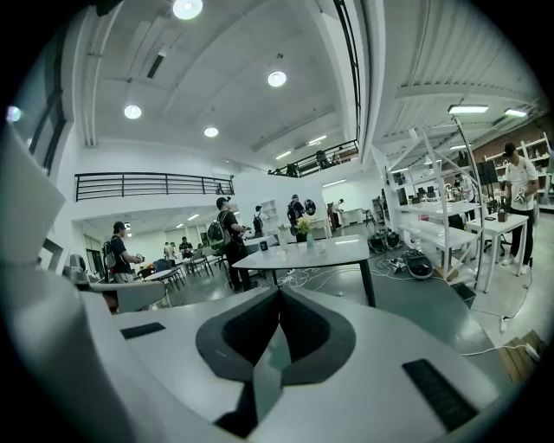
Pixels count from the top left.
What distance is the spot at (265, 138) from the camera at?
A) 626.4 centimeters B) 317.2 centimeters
A)
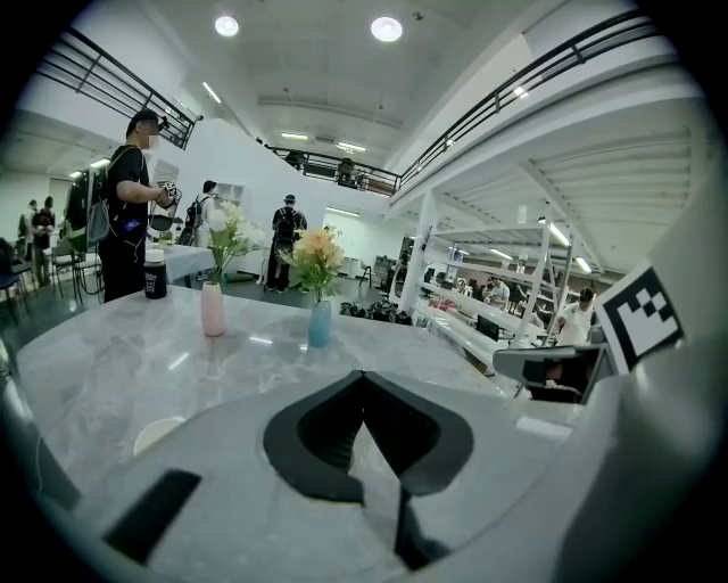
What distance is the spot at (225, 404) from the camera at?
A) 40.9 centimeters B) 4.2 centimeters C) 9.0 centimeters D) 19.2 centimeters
D)
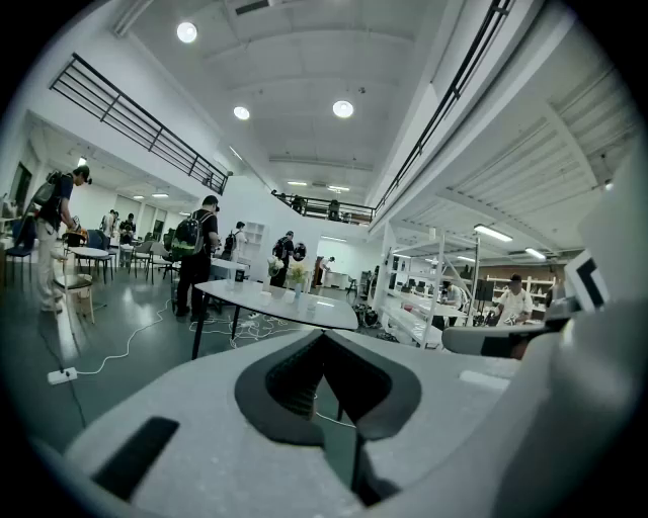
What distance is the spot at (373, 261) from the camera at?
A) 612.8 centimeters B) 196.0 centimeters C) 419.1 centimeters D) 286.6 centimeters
A)
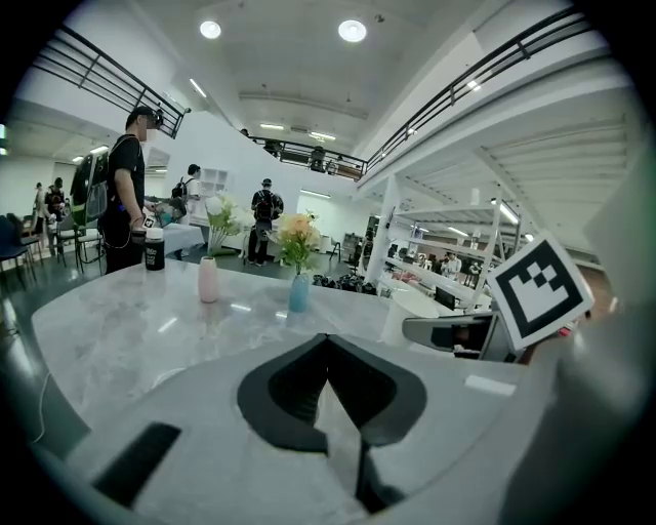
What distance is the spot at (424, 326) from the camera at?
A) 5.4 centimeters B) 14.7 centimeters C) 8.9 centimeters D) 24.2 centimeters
B)
